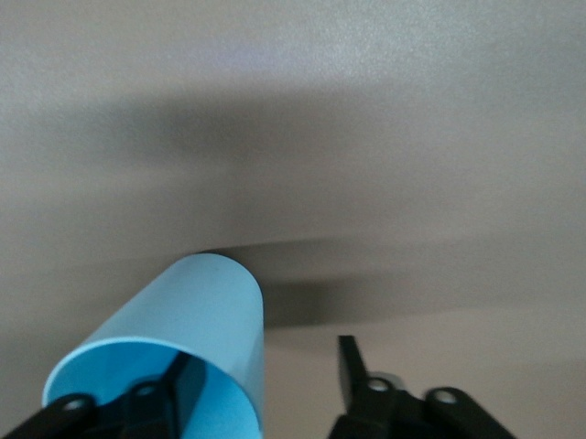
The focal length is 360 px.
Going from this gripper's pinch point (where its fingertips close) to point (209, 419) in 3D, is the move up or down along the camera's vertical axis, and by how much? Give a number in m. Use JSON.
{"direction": "down", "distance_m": 0.030}

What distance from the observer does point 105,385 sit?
0.149 metres

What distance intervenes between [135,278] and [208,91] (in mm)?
112

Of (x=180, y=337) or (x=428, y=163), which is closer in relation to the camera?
(x=180, y=337)

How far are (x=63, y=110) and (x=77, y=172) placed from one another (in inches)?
1.20

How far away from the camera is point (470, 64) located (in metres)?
0.154

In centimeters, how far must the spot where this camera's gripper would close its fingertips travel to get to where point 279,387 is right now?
7.7

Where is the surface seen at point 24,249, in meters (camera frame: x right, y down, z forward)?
(-0.152, 0.016, 0.196)

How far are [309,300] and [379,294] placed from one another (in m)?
0.040

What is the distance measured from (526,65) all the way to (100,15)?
0.188 metres

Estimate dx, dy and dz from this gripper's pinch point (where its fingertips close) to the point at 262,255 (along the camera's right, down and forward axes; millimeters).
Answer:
(-7, -41, 29)

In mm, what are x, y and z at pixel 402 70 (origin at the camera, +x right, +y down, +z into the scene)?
(47, -67, 156)

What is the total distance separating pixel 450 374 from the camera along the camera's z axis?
8.51 inches

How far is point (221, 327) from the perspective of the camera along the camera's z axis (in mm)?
135

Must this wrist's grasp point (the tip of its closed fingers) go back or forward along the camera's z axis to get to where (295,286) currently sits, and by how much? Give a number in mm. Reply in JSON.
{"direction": "forward", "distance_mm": 35}

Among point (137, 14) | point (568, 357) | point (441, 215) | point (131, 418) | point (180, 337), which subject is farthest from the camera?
point (568, 357)

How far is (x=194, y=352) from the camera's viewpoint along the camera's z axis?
0.114 metres

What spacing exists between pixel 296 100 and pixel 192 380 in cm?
12.8

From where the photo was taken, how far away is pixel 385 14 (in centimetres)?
14.9

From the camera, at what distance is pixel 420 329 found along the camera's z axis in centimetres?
20.5

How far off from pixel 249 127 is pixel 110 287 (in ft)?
0.407

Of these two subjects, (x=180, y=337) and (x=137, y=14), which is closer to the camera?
(x=180, y=337)

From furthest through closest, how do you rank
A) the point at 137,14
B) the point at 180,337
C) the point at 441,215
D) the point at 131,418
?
the point at 441,215 → the point at 137,14 → the point at 180,337 → the point at 131,418

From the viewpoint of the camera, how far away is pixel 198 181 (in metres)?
0.178

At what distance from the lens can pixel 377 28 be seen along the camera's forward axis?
0.151 m

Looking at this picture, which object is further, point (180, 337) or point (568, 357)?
point (568, 357)

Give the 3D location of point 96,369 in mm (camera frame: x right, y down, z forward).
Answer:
(-82, 62, 145)
